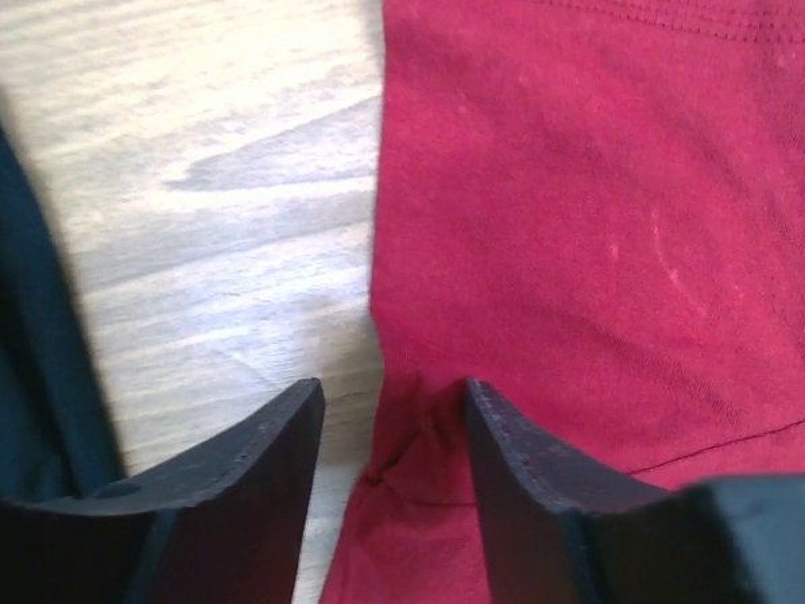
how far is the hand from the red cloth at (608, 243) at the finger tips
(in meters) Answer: 0.07 m in a straight line.
